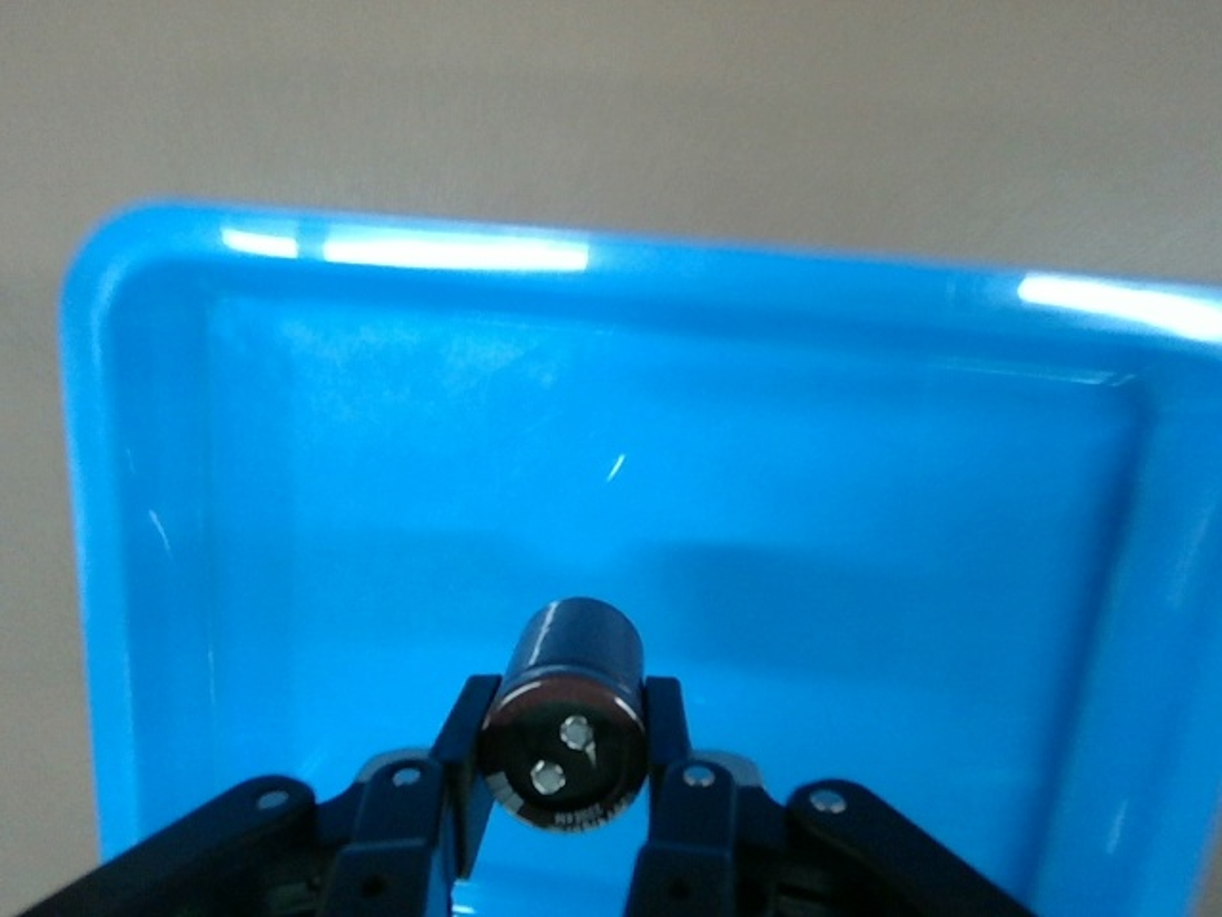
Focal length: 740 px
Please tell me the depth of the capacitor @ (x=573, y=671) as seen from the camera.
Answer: 13.3cm
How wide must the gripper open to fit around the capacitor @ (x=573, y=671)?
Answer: 2.8cm
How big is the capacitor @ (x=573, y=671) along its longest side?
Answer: 4.7cm
